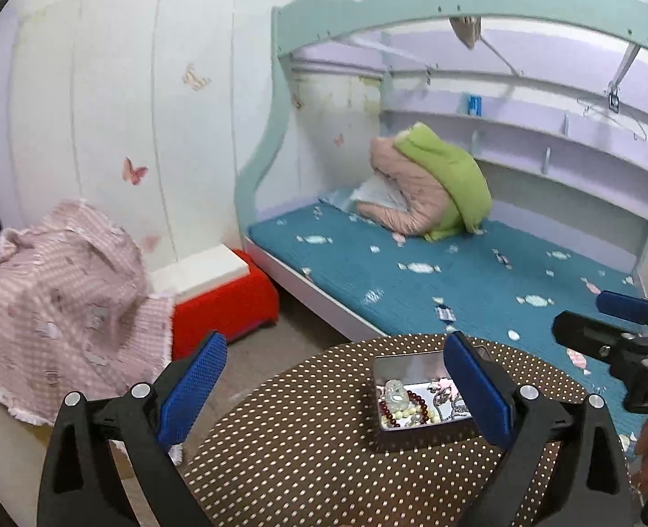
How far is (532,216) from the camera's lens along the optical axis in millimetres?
1269

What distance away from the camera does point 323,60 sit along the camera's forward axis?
1274 mm

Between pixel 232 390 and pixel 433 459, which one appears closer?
pixel 433 459

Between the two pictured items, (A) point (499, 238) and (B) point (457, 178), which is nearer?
(B) point (457, 178)

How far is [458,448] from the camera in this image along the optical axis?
23.7cm

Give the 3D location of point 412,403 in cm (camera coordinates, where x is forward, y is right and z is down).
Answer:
(29.9, 10.8, 17.5)

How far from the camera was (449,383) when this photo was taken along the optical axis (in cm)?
31.6

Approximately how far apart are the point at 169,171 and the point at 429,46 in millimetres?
1716

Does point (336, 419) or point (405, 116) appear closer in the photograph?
point (336, 419)

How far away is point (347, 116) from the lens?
63.25 inches

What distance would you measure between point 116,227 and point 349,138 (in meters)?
1.465

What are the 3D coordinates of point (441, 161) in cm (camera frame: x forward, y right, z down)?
(120.6, 57.4, -49.7)

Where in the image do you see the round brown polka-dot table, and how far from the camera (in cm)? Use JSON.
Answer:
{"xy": [289, 452], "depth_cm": 25.4}

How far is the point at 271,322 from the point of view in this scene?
56.84 inches

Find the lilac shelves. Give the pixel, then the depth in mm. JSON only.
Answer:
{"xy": [560, 145], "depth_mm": 951}

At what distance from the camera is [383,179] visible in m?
1.410

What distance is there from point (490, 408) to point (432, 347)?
1.118ft

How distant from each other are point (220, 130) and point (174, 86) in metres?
0.333

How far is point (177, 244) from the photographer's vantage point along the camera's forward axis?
1257 millimetres
